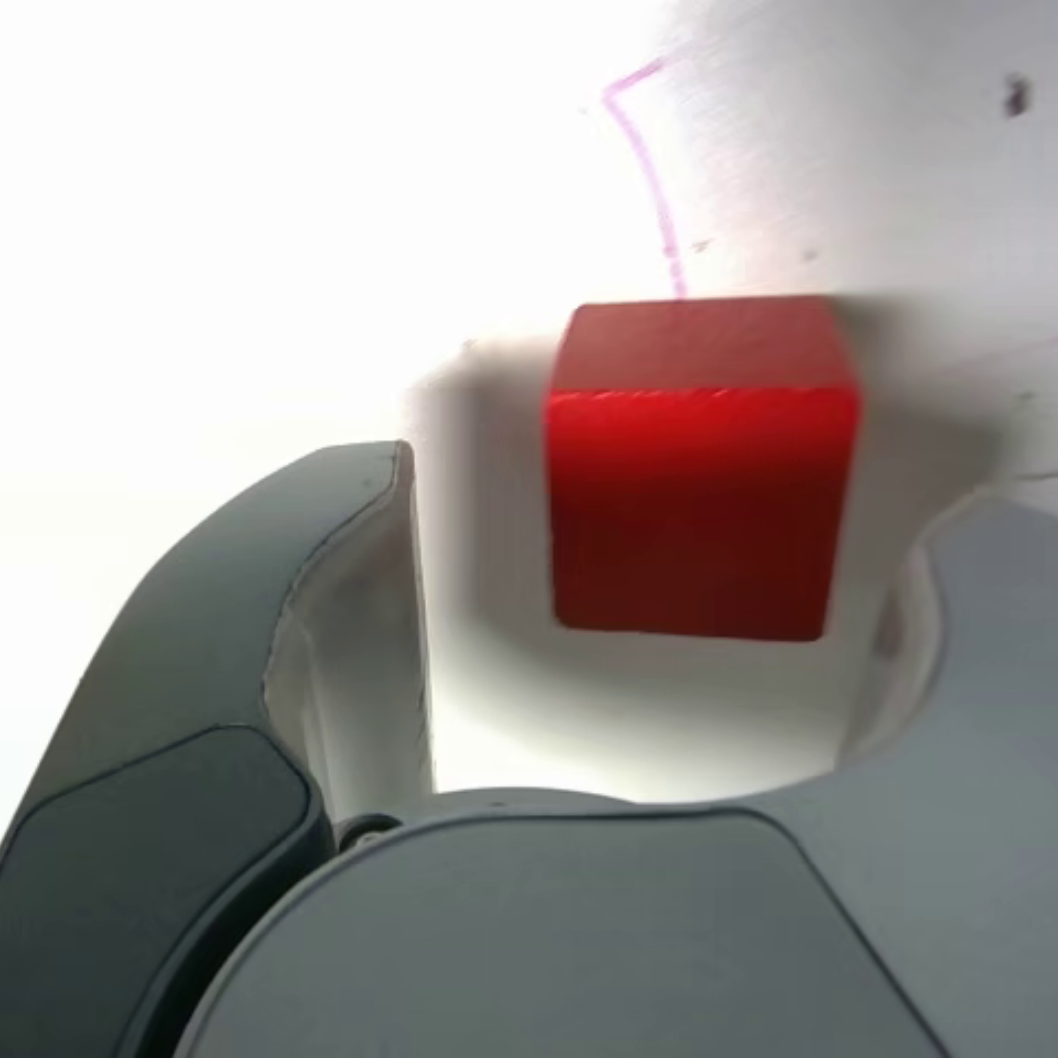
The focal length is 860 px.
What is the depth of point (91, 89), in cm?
15.2
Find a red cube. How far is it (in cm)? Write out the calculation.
Position in the image: (702, 463)
Endpoints: (547, 469), (851, 469)
Size in pixels = 851 - 547 = 304 px
Real size: about 3.8 cm
Distance = focal length * real size / size in pixels = 860 * 3.8 / 304 = 10.8 cm
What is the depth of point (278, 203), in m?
0.153
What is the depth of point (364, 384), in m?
0.167
